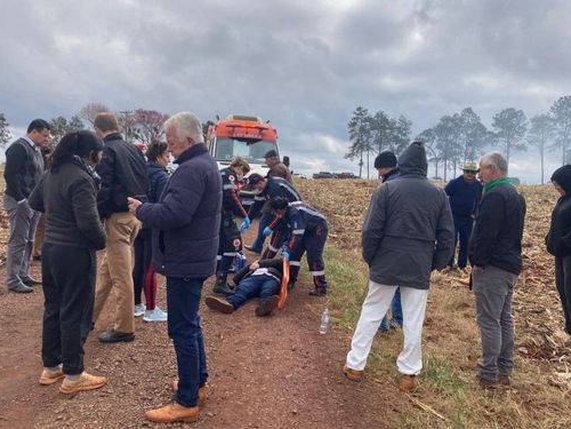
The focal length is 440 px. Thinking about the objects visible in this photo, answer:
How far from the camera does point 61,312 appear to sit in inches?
151

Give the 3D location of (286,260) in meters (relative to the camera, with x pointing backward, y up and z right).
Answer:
(-6.89, -0.71, 0.01)

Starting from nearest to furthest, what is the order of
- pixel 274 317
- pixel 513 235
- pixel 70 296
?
pixel 70 296 < pixel 513 235 < pixel 274 317

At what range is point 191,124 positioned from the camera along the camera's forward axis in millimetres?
3467

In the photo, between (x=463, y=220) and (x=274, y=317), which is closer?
(x=274, y=317)

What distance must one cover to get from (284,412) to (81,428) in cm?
165

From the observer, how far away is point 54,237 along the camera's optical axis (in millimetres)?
3823

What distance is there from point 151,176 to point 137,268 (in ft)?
3.80

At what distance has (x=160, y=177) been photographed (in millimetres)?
5512

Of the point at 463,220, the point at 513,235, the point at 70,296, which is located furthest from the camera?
the point at 463,220

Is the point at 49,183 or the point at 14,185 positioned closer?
the point at 49,183

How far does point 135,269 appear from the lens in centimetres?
560

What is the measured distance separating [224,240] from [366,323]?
318cm

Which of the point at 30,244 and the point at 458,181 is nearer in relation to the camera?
the point at 30,244

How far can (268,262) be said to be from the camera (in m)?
6.98

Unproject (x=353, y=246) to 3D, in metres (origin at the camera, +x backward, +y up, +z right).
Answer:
(-12.68, -0.91, 1.94)

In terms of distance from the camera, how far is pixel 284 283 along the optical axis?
6.45m

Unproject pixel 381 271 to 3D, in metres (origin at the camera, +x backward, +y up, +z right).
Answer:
(-4.35, -0.56, 0.94)

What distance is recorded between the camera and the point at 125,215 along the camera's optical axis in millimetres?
4802

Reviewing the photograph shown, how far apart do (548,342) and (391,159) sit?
3.69 m

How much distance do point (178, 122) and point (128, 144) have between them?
5.41 ft

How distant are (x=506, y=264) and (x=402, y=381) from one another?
63.3 inches

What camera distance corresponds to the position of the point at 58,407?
3.73 metres
